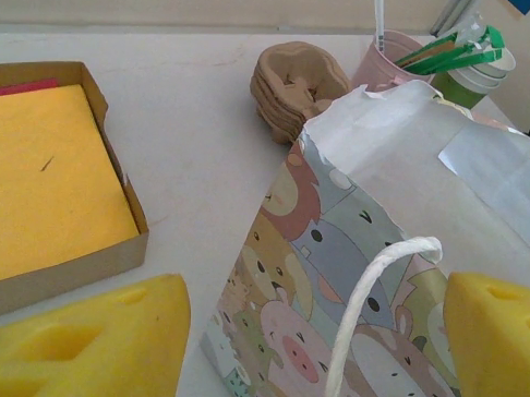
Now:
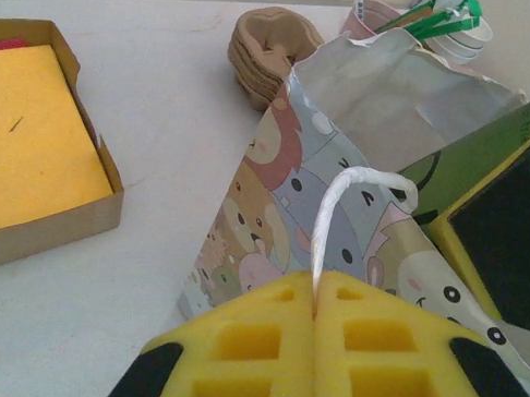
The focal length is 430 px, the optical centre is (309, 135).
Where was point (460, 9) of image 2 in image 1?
[482, 41]
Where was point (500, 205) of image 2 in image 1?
moved
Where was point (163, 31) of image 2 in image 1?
[187, 65]
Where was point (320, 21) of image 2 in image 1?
[341, 52]
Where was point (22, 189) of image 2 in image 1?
[51, 228]
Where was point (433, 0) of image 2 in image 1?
[454, 33]
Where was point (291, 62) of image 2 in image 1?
[313, 95]
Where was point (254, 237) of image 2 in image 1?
[275, 285]
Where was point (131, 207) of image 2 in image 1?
[155, 245]
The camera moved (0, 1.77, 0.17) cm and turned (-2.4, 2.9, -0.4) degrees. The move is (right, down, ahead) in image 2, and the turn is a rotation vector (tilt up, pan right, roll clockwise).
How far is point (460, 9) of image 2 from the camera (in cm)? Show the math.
Same point in image 1: (482, 41)
Lens distortion: small
Corrected for the turn = (482, 41) rotated by (2.4, -2.9, 0.4) degrees = (459, 25)
Parallax in y = 25 − 9 = 16 px
Pixels from centre = 25 − 135 = -110 px
Depth = (focal length × move down − pixels from centre × move ahead) / parallax = (430 × 1.77 − (-110) × 0.17) / 16 = (761.1 − (-18.7)) / 16 = 779.8 / 16 = 48.7 cm
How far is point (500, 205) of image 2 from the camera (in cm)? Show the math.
Same point in image 1: it moved, so can't triangulate
Depth ≈ 11.3 cm
